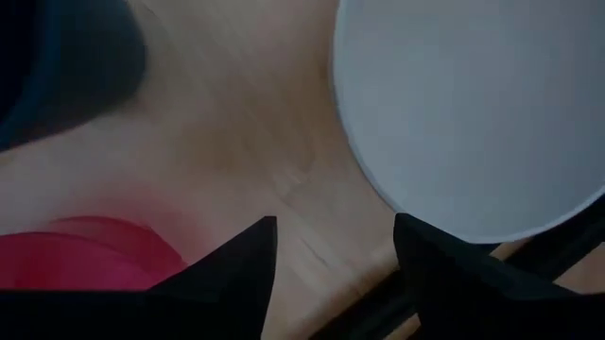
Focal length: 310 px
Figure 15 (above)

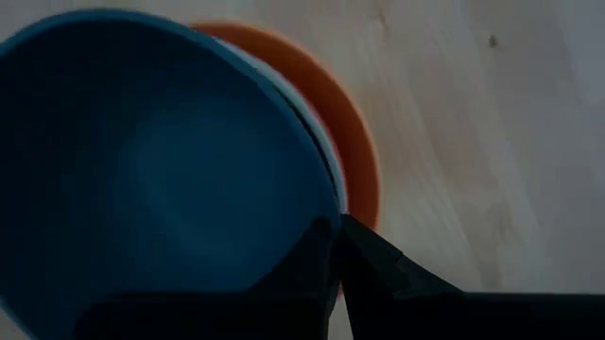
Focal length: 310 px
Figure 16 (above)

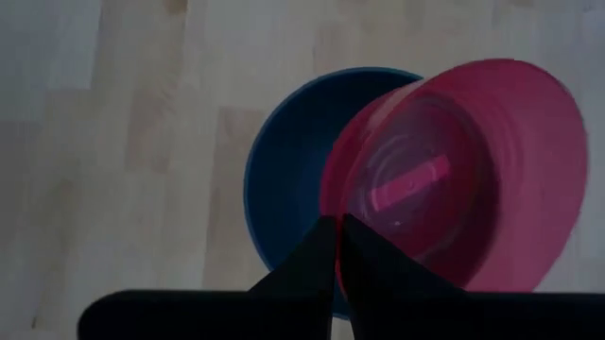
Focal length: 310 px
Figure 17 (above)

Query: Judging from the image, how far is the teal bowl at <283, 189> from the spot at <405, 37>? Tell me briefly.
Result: Just about 18.9 centimetres.
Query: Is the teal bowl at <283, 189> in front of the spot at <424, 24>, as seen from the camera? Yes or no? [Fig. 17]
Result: yes
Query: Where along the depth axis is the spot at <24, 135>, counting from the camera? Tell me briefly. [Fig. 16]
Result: 12.4 centimetres.
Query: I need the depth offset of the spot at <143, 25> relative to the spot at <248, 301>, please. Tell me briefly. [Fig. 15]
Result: About 8.7 centimetres further away.
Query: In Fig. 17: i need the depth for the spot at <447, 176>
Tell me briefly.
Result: Approximately 14.7 centimetres.
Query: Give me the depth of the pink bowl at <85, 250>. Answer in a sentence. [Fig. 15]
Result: That's 16.5 centimetres.
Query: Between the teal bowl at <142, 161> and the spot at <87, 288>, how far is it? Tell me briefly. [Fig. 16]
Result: Close to 6.5 centimetres.
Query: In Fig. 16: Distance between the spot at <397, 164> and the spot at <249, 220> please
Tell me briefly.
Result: approx 10.5 centimetres
